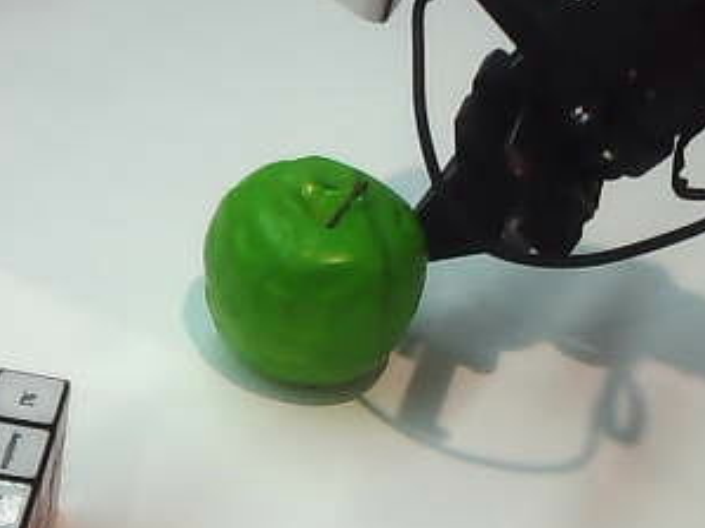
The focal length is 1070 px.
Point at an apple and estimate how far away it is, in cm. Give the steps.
Position in the image: (312, 272)
Edge pixels: (259, 376), (361, 171)
Apparent size = sqrt((361 - 259)^2 + (376 - 171)^2) = 229 px
Actual size ≈ 8.2 cm
Distance from the camera = focal length * actual size / apparent size = 1070 * 8.2 / 229 = 38.3 cm
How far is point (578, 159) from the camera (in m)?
0.353
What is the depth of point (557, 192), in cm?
35.5
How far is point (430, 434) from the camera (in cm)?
40.7
